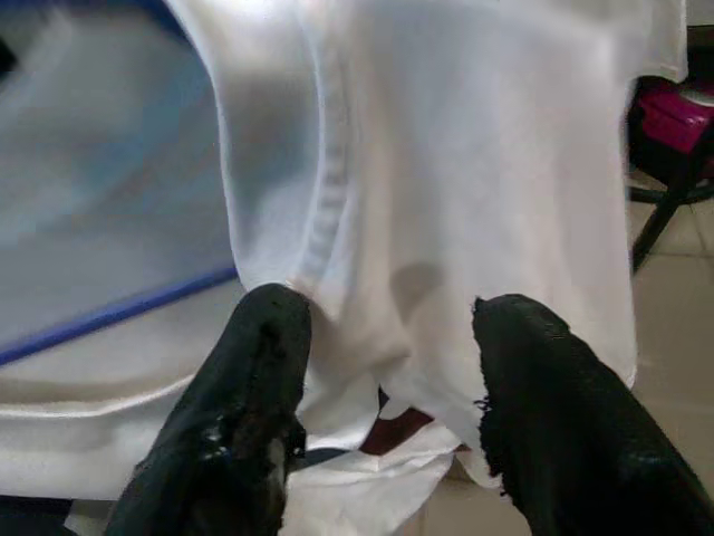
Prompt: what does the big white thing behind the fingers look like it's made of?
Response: fabric

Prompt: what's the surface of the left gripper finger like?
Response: black, shiny and uneven

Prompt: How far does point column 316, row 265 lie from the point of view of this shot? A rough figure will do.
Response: 4 inches.

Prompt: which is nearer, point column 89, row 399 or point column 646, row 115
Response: Going with point column 89, row 399.

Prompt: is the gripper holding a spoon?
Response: no

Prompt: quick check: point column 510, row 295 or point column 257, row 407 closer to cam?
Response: Pretty sure it's point column 257, row 407.

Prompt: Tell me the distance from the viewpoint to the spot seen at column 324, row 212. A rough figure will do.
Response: 4 inches or so.

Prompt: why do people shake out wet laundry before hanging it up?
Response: It loosens wrinkles so the clothes dry smoother.

